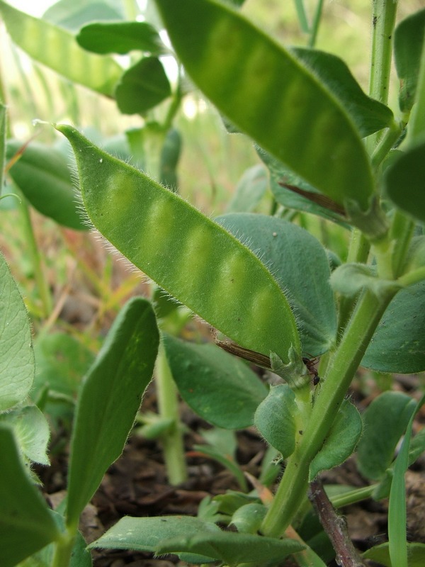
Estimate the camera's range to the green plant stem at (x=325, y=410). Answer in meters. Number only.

0.120

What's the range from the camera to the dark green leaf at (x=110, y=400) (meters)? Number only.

0.113

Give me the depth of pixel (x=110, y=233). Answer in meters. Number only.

0.125

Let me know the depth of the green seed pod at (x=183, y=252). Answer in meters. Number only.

0.126

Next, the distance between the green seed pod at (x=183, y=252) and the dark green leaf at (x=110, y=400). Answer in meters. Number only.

0.025

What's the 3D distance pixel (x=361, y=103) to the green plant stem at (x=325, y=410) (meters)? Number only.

0.043

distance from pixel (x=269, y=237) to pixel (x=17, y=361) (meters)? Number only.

0.045

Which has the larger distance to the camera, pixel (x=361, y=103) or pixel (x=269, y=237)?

pixel (x=269, y=237)

